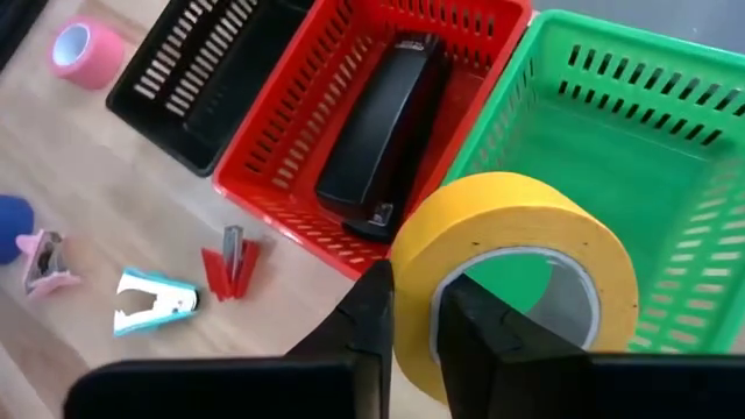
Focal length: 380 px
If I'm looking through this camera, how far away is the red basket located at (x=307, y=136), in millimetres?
242 millimetres
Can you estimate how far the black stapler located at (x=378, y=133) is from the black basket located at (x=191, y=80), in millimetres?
180 millimetres
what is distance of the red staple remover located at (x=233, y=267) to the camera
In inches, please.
9 inches
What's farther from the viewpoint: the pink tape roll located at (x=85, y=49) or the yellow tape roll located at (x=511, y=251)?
the pink tape roll
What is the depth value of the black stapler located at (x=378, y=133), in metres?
0.18 metres
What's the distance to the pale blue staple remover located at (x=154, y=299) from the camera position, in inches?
10 inches
